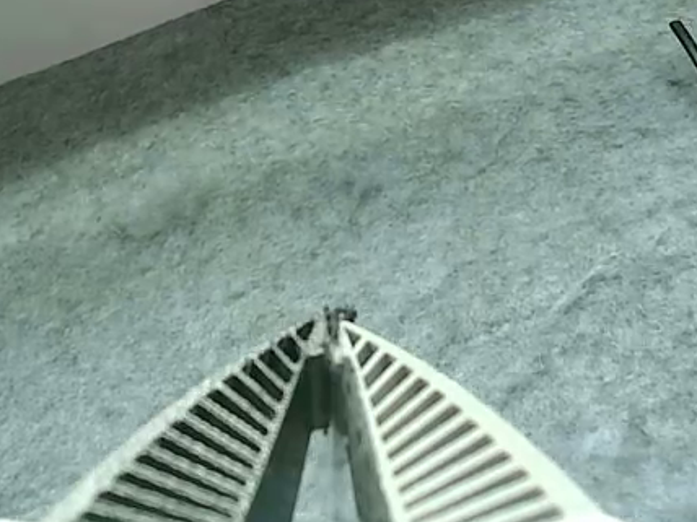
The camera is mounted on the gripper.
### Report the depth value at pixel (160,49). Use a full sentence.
From the lens, pixel (160,49) is about 43.2 centimetres away.

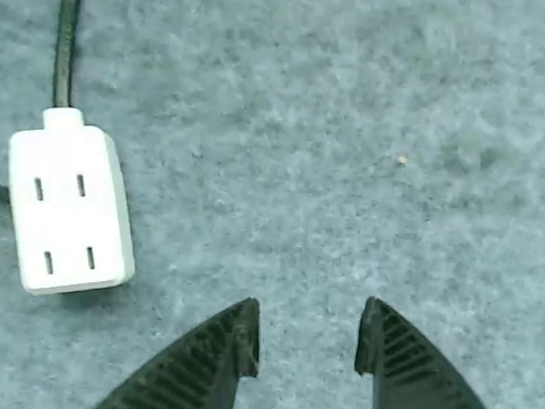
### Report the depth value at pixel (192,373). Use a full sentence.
From the lens, pixel (192,373) is about 9.6 centimetres away.

